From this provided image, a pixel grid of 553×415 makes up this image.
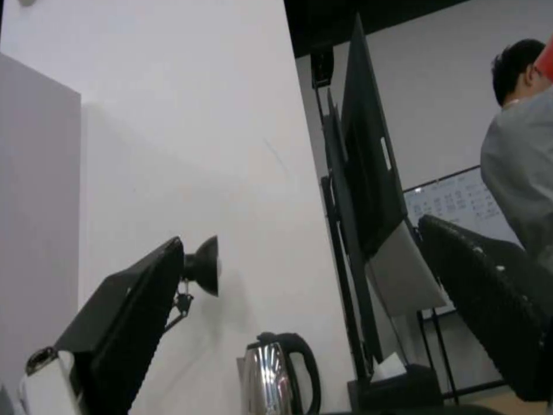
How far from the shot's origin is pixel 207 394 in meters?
0.84

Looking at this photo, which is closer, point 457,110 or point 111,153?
point 111,153

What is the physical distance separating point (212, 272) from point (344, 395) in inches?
17.79

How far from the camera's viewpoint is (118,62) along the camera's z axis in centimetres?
115.9

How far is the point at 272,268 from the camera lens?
89.0 cm

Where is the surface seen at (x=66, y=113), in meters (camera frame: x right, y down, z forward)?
(-0.793, -0.267, 1.056)

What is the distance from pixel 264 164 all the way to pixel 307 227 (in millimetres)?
222

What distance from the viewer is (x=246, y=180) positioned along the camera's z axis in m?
0.97

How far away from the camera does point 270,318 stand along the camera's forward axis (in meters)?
0.86

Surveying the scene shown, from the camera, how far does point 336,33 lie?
3.78 m

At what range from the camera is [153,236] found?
98.2cm

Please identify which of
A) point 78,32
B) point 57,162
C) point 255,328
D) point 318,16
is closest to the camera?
point 255,328

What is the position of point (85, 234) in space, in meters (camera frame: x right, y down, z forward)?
(-0.699, 0.073, 1.026)

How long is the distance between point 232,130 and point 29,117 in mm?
671

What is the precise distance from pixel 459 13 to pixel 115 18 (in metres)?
3.97

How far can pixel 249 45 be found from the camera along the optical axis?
3.527 ft

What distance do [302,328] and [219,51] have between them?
0.82 meters

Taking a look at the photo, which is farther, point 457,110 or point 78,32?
point 457,110

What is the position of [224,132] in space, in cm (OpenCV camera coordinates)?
(-18.8, -20.1, 102.1)

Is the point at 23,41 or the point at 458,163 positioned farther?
the point at 458,163

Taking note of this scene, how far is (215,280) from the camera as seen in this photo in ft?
2.29

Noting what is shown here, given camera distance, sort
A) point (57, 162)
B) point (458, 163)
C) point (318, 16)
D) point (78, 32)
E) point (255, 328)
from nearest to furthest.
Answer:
point (255, 328) < point (57, 162) < point (78, 32) < point (458, 163) < point (318, 16)

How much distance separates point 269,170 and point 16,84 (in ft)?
2.78
